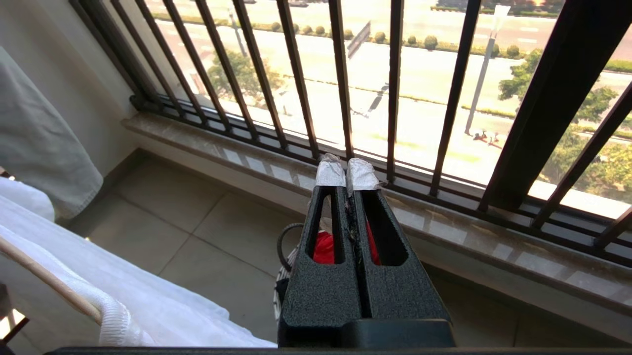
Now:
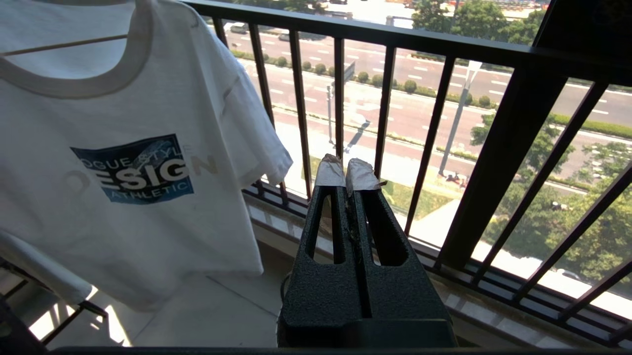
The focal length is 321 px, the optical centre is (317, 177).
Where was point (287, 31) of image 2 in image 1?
out of view
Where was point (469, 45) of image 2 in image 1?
out of view
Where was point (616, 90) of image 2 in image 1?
out of view
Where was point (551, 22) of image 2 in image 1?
out of view
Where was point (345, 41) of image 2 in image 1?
out of view
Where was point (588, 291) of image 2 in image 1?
out of view
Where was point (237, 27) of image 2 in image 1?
out of view
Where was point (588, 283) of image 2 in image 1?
out of view
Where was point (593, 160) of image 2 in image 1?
out of view
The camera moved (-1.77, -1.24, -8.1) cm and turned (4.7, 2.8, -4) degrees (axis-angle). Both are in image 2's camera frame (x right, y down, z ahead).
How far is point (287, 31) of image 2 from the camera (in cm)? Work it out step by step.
Same point in image 1: out of view, so can't triangulate
Depth ~ 86.0 cm
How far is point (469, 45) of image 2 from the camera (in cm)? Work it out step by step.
Same point in image 1: out of view, so can't triangulate
Depth ~ 62.9 cm
